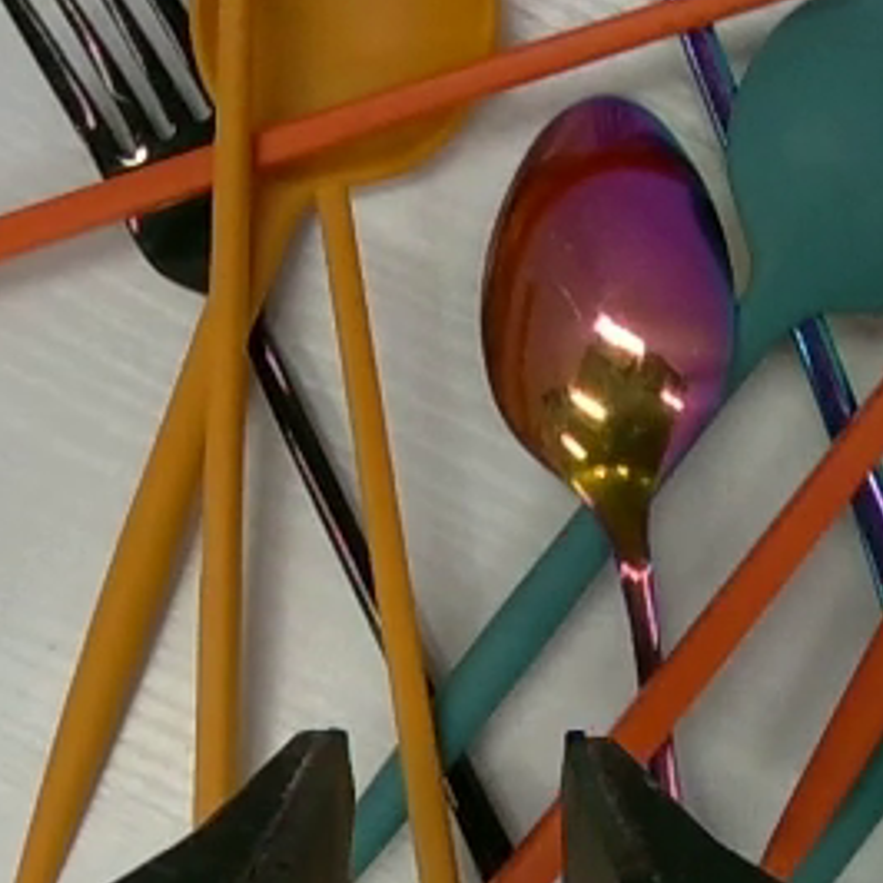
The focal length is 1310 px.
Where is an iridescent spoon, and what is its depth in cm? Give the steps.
Location: (605, 267)
Edge pixels: (485, 358), (712, 408)
Apparent span = √((712 − 485)² + (408 − 358)²) = 232 px
Real span ≈ 3.2 cm
Distance = focal length × real span ÷ apparent span = 1310 × 3.2 ÷ 232 = 18.1 cm
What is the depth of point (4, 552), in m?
0.208
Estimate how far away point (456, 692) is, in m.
0.197
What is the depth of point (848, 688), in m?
0.184
